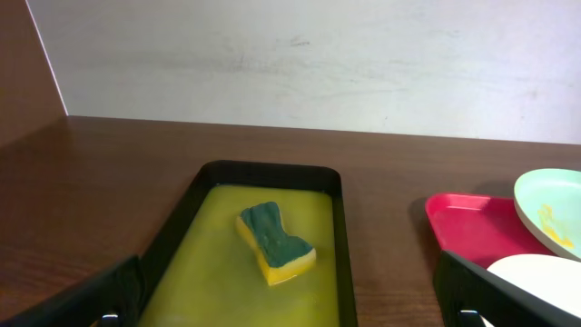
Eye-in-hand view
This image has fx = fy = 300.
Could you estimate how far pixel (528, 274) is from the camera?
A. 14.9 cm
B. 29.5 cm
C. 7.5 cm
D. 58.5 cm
B. 29.5 cm

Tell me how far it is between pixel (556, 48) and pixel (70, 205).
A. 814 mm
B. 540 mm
A. 814 mm

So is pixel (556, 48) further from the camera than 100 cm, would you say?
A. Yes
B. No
B. No

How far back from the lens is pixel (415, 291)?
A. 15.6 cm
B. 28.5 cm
B. 28.5 cm

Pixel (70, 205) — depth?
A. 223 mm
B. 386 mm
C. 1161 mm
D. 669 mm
B. 386 mm

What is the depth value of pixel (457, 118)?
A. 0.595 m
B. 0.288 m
A. 0.595 m

